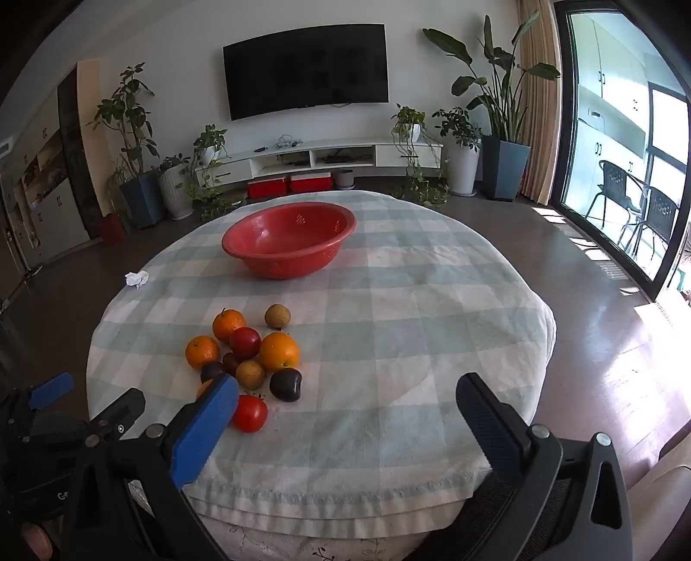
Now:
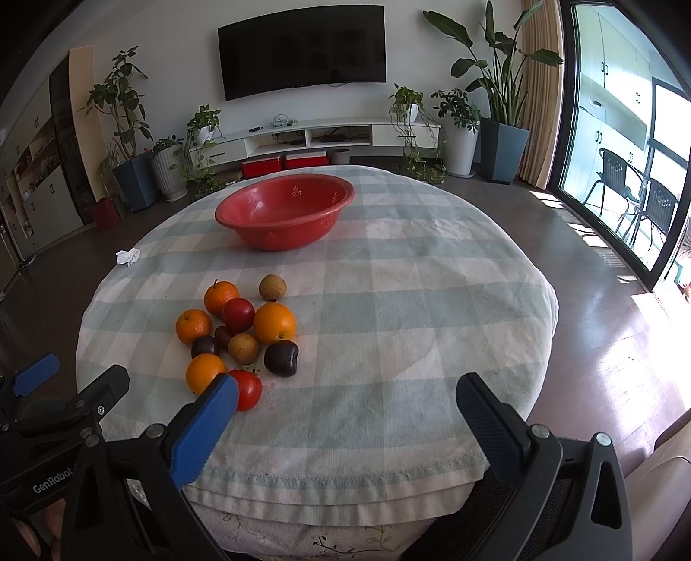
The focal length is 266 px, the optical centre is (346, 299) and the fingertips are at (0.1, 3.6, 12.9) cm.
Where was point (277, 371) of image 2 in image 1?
[282, 396]
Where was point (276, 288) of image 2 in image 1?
[281, 317]
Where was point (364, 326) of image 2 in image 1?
[364, 353]
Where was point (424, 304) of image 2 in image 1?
[421, 331]
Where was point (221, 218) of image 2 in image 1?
[227, 247]
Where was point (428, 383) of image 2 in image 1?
[423, 408]
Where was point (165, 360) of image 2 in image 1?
[175, 383]
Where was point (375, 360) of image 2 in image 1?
[373, 387]
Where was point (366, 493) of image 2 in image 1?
[362, 509]
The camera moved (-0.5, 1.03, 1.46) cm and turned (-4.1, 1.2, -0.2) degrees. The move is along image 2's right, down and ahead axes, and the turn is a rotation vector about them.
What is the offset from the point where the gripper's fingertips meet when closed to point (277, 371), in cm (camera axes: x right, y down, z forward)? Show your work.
Match in image 1: (282, 396)
Lens distortion: small
With the camera's turn undone = (282, 396) rotated by (4.1, -1.2, 0.2) degrees = (277, 375)
Disparity in y = 375 − 371 = 4 px, too small to triangulate
Depth by eye ≈ 19.5 cm
Right of the camera ≈ -5.3 cm
Down from the camera ≈ 5.6 cm
From the fingertips = (right, down, depth) − fingertips = (-5.3, 5.6, 19.5) − (0.1, 3.6, 12.9) = (-5.4, 2.0, 6.6) cm
Between the fingers? no
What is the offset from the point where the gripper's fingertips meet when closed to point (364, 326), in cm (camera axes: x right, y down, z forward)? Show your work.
Match in image 1: (364, 353)
Lens distortion: small
With the camera's turn undone = (364, 353) rotated by (4.1, -1.2, 0.2) degrees = (358, 333)
Disparity in y = 333 − 326 = 7 px, too small to triangulate
Depth by eye ≈ 23.7 cm
Right of the camera = (x − centre x) × depth / focal length = (364 − 346) × 23.7 / 266 = 1.6 cm
Down from the camera = (y − centre y) × depth / focal length = (326 − 299) × 23.7 / 266 = 2.4 cm
From the fingertips = (right, down, depth) − fingertips = (1.6, 2.4, 23.7) − (0.1, 3.6, 12.9) = (1.5, -1.2, 10.8) cm
Between the fingers? no
